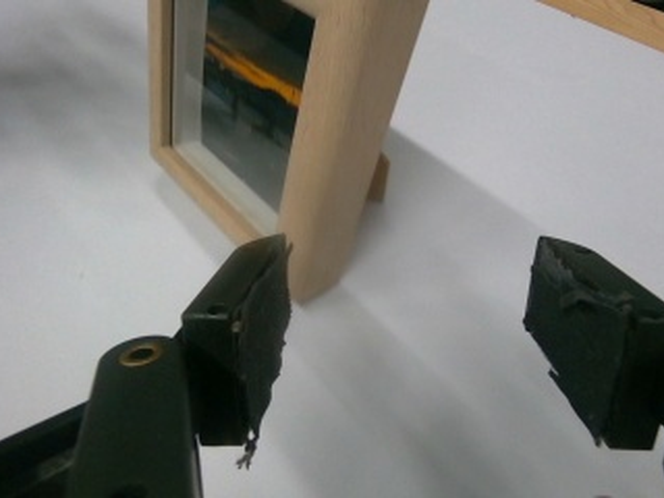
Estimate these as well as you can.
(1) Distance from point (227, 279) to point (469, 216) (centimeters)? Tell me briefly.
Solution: About 16.1 cm apart.
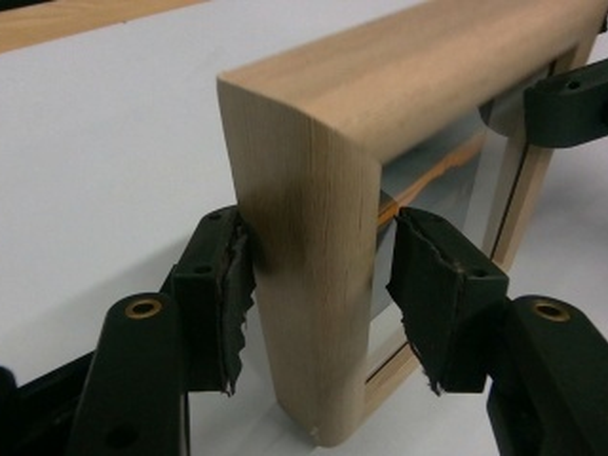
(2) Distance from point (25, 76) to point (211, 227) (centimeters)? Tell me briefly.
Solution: About 23.8 cm apart.
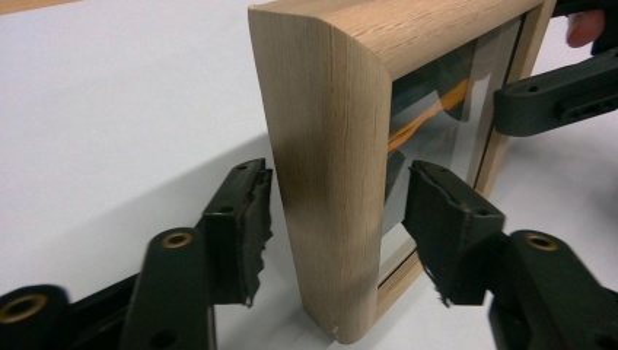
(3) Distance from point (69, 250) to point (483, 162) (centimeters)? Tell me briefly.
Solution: About 19.6 cm apart.
